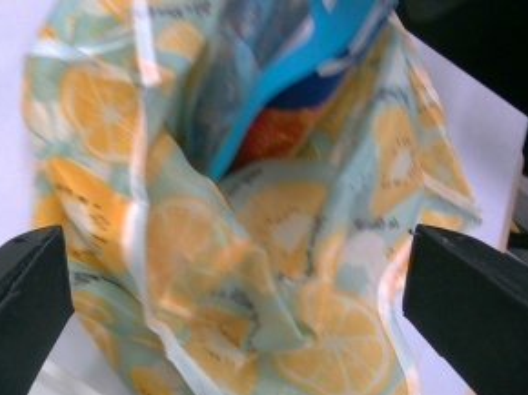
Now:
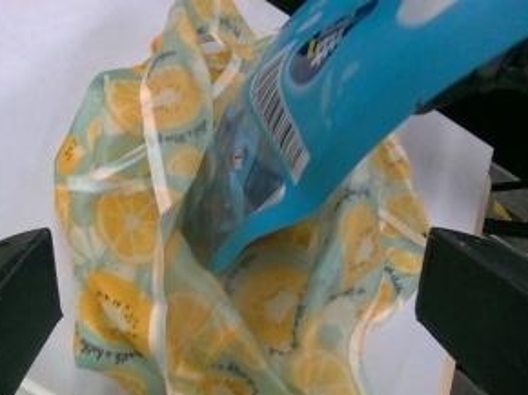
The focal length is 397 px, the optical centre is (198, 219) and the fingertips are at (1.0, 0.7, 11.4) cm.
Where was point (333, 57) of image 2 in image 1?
out of view
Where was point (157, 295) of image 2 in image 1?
[136, 192]
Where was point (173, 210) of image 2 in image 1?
[164, 91]
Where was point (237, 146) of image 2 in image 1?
[247, 12]
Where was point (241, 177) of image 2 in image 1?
[251, 42]
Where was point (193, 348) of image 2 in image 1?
[188, 271]
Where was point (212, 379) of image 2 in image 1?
[205, 317]
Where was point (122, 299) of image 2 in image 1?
[91, 196]
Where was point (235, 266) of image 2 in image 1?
[236, 181]
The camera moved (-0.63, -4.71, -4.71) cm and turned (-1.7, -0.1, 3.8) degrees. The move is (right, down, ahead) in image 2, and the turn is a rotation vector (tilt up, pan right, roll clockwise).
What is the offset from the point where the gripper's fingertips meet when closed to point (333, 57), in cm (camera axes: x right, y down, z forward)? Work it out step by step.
In image 1: out of view, so can't triangulate
Depth by eye ≈ 11.7 cm
Right of the camera = (x - centre x) × depth / focal length = (333 - 198) × 11.7 / 397 = 4.0 cm
Down from the camera = (y - centre y) × depth / focal length = (57 - 219) × 11.7 / 397 = -4.8 cm
Offset = (right, down, depth) - fingertips = (4.0, -4.8, 11.7) - (1.0, 0.7, 11.4) = (3.0, -5.5, 0.3) cm
If I closed now, would that point be between the fingertips? no
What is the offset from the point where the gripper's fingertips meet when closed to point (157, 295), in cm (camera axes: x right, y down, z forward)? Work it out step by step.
In image 1: (136, 192)
Lens distortion: small
With the camera's turn undone = (136, 192) rotated by (1.7, 0.1, -3.8) degrees = (135, 184)
Parallax in y = 184 - 295 = -111 px
Pixels from centre = 184 - 219 = -35 px
Depth = (focal length × move down - pixels from centre × move ahead) / parallax = (397 × (-4.71) - (-35) × (-4.71)) / (-111) = (-1869.87 - 164.85) / (-111) = -2034.72 / (-111) = 18.3 cm
Right of the camera = (x - centre x) × depth / focal length = (157 - 198) × 18.3 / 397 = -1.9 cm
Down from the camera = (y - centre y) × depth / focal length = (295 - 219) × 18.3 / 397 = 3.5 cm
Offset = (right, down, depth) - fingertips = (-1.9, 3.5, 18.3) - (1.0, 0.7, 11.4) = (-2.9, 2.8, 6.9) cm
If I closed now, would that point be between the fingertips? no
